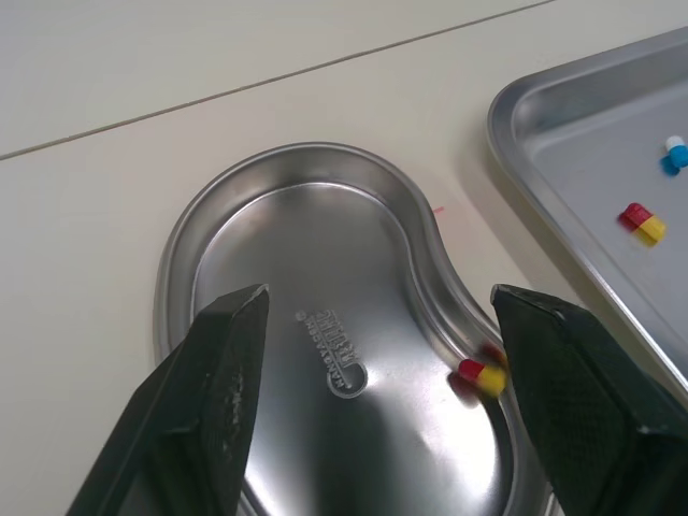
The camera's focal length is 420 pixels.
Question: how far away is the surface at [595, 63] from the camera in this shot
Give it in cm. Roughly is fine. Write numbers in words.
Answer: twenty-three centimetres

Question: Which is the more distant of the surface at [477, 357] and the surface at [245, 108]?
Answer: the surface at [245, 108]

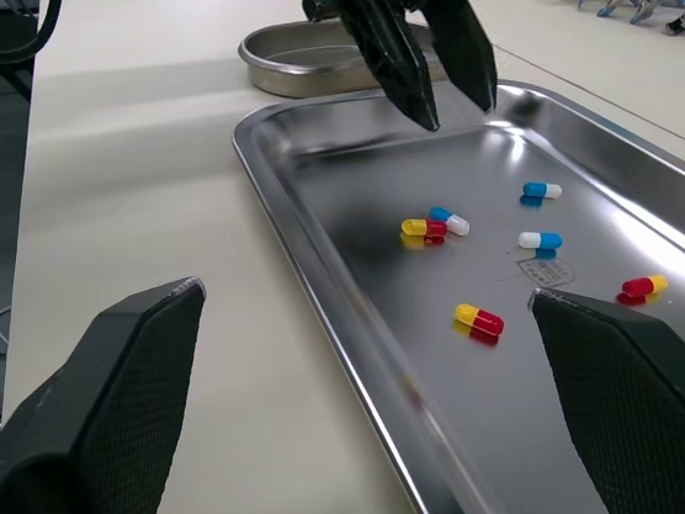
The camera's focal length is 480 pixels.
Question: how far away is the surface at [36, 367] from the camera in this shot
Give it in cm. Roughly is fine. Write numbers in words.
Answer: sixteen centimetres

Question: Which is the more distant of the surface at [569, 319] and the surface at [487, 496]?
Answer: the surface at [487, 496]

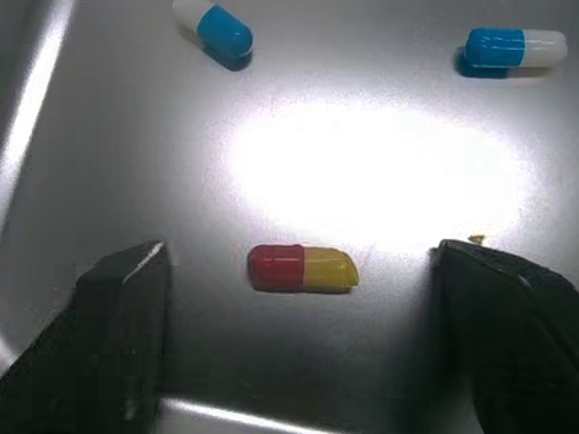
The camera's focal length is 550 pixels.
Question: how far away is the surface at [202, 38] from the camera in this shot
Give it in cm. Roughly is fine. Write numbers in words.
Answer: eleven centimetres

